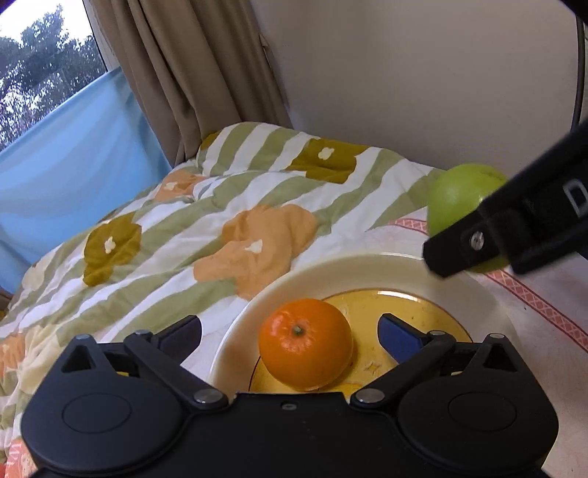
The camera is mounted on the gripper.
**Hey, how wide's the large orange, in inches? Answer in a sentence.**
The large orange measures 2.3 inches across.

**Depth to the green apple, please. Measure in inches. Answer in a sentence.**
The camera is separated from the green apple by 3.9 inches.

